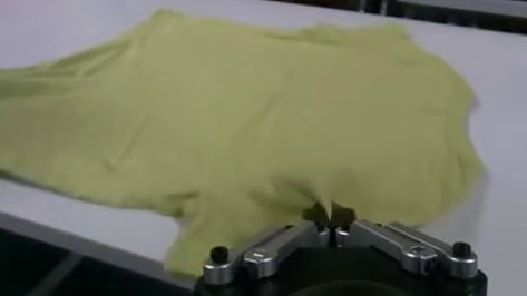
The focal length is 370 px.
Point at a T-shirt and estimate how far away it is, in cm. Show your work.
Location: (238, 115)
Opposite edges: (23, 179), (463, 78)
Apparent span = √((463 − 23)² + (179 − 78)²) = 451 px
True span ≈ 50.1 cm
Depth = focal length × true span ÷ apparent span = 370 × 50.1 ÷ 451 = 41.1 cm
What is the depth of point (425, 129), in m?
0.40
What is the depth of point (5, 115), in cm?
37.7
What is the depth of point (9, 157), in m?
0.33
